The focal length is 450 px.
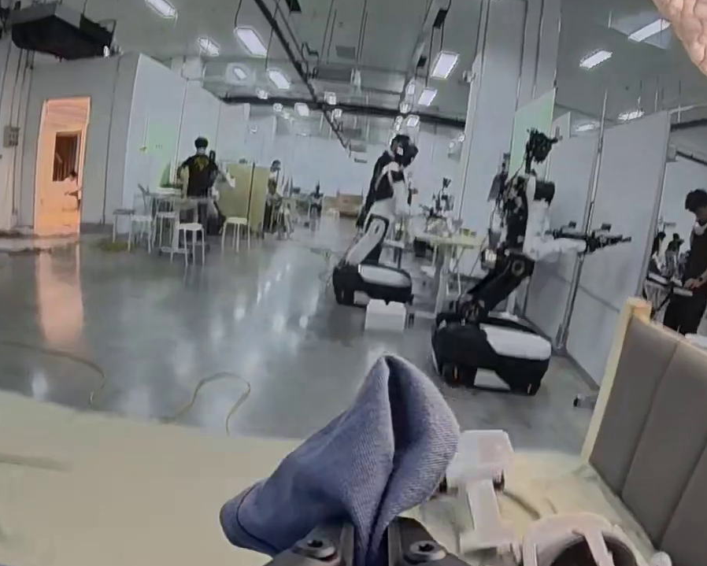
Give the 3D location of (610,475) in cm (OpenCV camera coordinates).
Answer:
(54.0, 39.5, 77.5)

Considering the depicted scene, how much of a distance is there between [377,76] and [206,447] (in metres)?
7.33

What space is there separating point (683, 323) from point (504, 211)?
6.443ft

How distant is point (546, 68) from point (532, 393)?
15.318ft

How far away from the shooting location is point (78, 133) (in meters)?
6.12

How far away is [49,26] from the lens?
183.84 inches

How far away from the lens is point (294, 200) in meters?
6.53

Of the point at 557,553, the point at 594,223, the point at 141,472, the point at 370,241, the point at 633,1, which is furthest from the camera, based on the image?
the point at 633,1

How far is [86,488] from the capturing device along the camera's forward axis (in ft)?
2.04

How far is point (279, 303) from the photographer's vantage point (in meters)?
3.77

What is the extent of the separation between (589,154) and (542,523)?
10.484 feet

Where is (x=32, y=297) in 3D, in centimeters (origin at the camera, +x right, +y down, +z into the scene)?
(-273.5, 5.6, 319.8)

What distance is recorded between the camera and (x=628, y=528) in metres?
0.63

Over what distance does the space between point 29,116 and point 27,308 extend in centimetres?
497.6

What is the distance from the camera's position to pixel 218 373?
2.27 metres

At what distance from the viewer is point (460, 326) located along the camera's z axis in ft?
8.12

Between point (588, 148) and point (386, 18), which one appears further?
point (386, 18)

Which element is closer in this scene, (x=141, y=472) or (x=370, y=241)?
(x=141, y=472)

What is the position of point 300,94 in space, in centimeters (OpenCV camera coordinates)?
(-88.8, -311.4, 696.0)

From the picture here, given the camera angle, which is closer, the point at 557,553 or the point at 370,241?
the point at 557,553

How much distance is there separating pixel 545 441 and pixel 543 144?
161.8cm

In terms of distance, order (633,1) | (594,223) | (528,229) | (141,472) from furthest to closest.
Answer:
(633,1) > (594,223) > (528,229) > (141,472)

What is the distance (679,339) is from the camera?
67.2 centimetres
